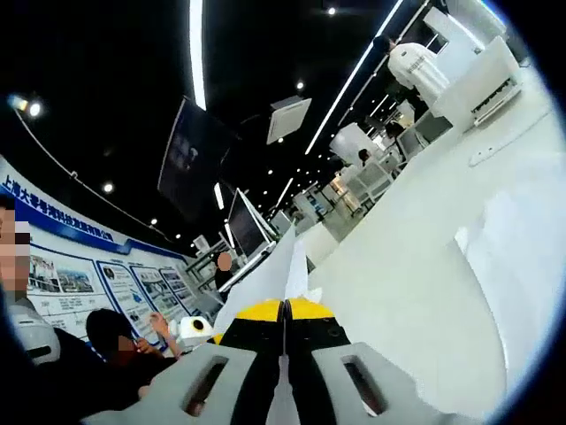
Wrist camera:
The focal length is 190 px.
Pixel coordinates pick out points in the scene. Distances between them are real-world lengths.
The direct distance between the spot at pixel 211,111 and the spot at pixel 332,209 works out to 390.5 centimeters.
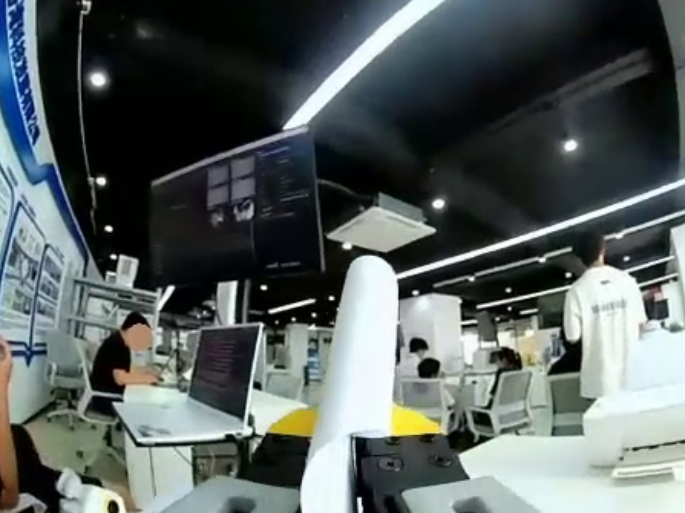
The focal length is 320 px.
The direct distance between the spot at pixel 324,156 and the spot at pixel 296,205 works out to 243.5 centimeters.
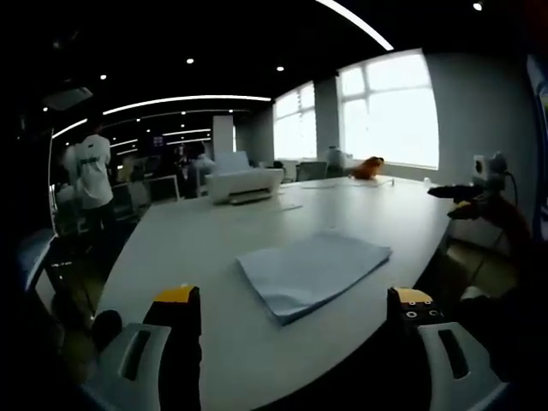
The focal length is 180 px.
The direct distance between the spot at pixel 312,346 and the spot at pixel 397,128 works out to 274.5 centimeters.
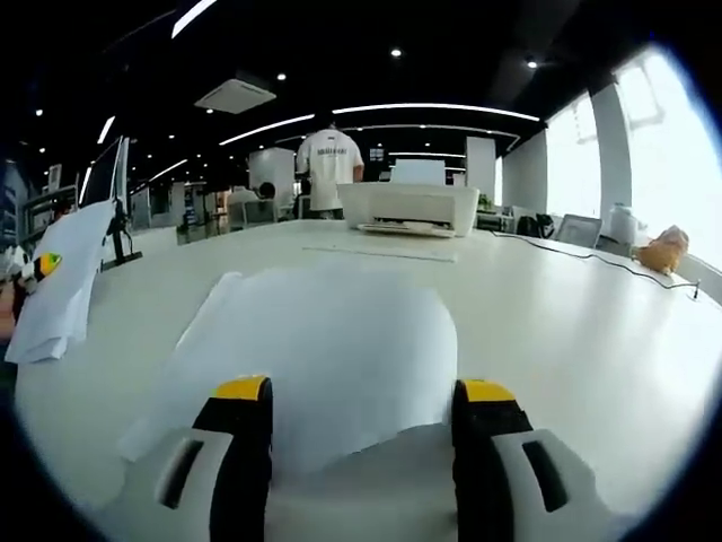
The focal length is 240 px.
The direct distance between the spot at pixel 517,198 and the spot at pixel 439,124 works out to 249.4 centimeters.
